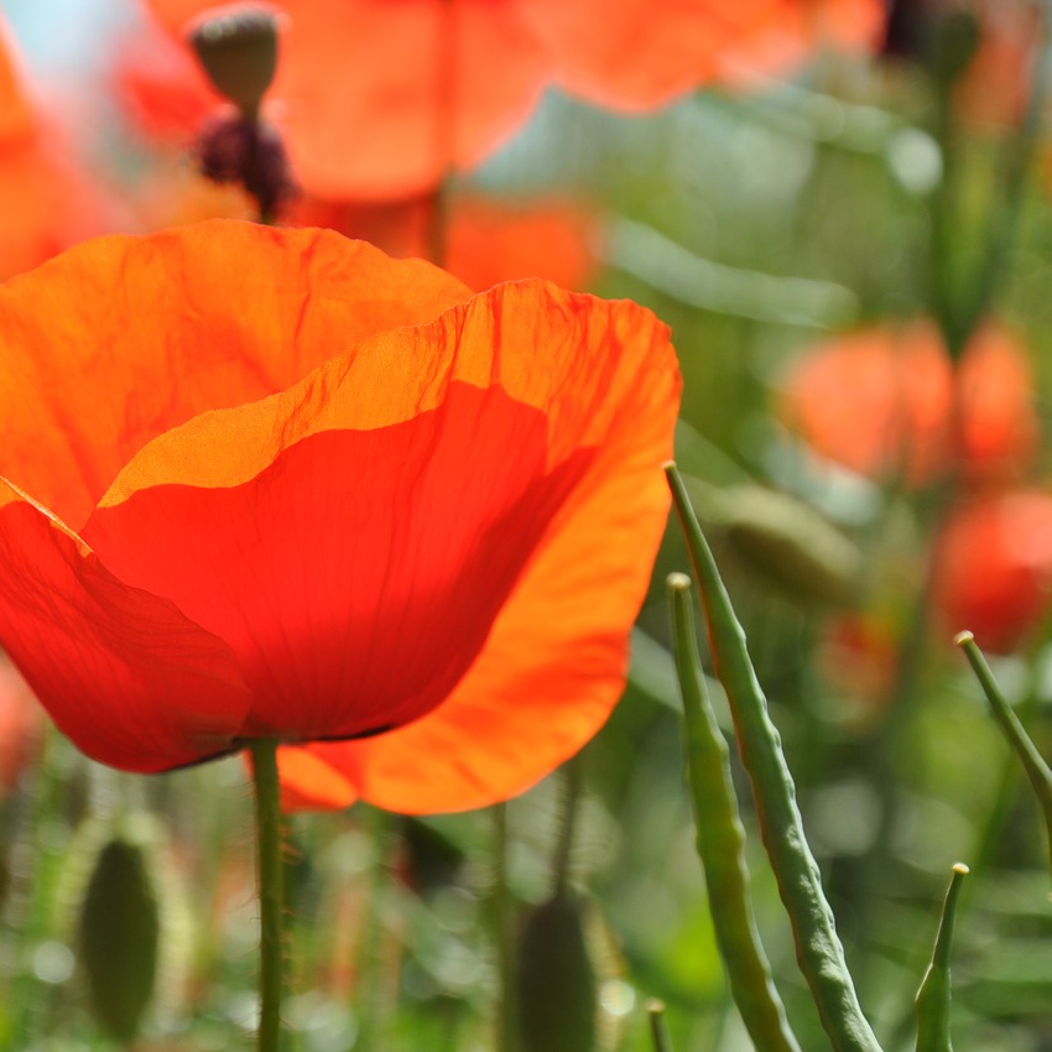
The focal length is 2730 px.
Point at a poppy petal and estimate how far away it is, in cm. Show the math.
Position in the image: (381, 501)
Edge pixels: (196, 620), (656, 326)
Size in the image = √((656 - 196)² + (620 - 326)²) = 546 px
True size ≈ 4.6 cm
Depth = focal length × true size / size in the image = 2730 × 4.6 / 546 = 23.0 cm
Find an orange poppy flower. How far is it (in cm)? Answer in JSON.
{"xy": [288, 501], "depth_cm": 22.3}
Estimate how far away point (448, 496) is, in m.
0.23
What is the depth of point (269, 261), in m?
0.23
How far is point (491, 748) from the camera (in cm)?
25.6
